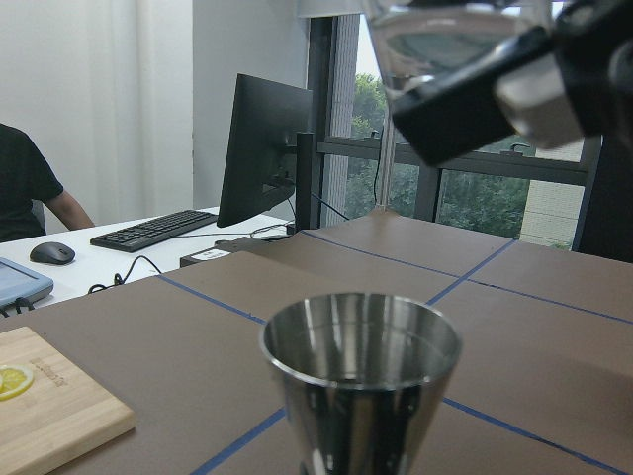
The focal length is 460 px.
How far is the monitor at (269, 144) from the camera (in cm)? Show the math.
True size ≈ 30.8 cm
Endpoints: (260, 211), (278, 83)
Apparent size = √((278 − 260)² + (211 − 83)²) = 129 px
Depth = focal length × true size ÷ apparent size = 460 × 30.8 ÷ 129 = 109.8 cm
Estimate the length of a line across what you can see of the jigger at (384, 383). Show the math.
True size ≈ 3.8 cm
Endpoints: (278, 383), (445, 383)
Apparent size = 445 − 278 = 167 px
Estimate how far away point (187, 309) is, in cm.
67.0
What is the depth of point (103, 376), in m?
0.496
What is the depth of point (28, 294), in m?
0.858
